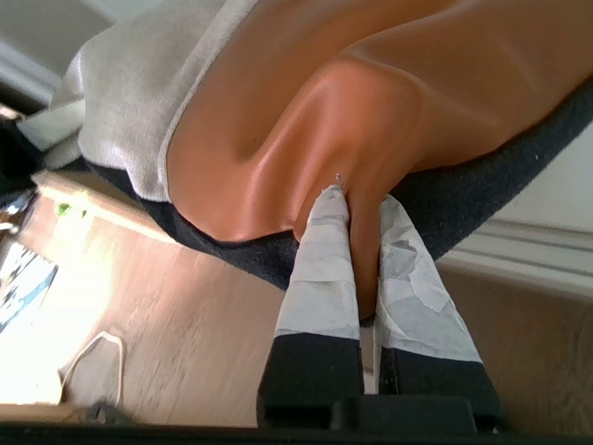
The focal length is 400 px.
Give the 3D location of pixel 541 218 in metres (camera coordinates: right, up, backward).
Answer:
(0.434, 0.007, -0.679)

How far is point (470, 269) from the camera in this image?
806mm

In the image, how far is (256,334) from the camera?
3.798 ft

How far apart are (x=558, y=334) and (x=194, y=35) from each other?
738 mm

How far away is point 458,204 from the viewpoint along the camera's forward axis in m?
0.159

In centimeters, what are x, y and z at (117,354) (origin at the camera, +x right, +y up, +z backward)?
(-71.5, -52.9, -163.1)

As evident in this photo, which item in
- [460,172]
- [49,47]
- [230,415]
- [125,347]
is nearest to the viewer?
[460,172]

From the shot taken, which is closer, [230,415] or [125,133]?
[125,133]

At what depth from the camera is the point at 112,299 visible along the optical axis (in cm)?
181.4

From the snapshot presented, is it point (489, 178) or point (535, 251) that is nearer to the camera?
point (489, 178)

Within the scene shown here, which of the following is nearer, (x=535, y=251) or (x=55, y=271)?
(x=535, y=251)

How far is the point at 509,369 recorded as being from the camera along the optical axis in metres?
0.700

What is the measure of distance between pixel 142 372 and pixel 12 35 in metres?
1.263

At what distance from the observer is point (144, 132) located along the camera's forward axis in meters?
0.234

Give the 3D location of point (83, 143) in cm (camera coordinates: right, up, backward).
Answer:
(-14.1, 5.2, -27.3)

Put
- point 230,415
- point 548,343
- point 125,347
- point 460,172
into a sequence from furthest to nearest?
point 125,347 → point 230,415 → point 548,343 → point 460,172

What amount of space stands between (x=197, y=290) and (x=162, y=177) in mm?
1250

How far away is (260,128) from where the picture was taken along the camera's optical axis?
19.4cm

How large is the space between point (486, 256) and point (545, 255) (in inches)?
3.99

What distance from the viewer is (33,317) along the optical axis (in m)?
2.249

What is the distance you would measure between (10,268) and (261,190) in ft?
9.796

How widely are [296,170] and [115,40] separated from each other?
182 mm

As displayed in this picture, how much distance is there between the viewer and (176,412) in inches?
50.19
